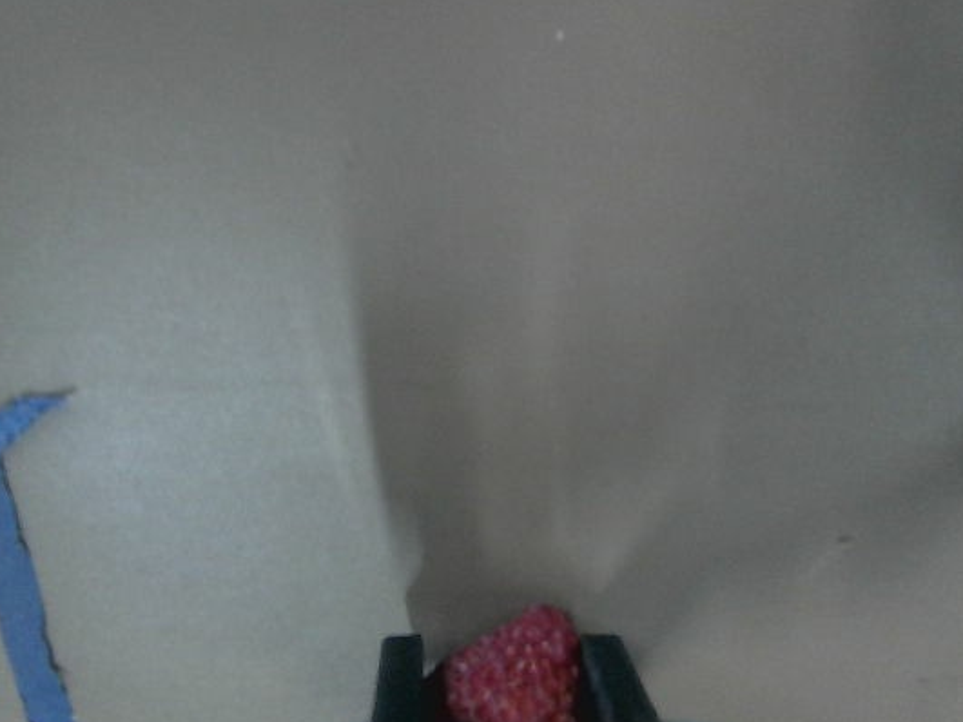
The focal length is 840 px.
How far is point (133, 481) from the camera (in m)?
0.147
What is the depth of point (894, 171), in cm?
12.4
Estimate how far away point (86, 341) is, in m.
0.137
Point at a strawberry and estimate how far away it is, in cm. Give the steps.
Location: (510, 686)
Edges: (447, 710), (574, 702)
Span in the image = √((574 − 447)² + (710 − 702)²) = 127 px
Real span ≈ 2.2 cm
Distance = focal length × real span ÷ span in the image = 840 × 2.2 ÷ 127 = 14.6 cm
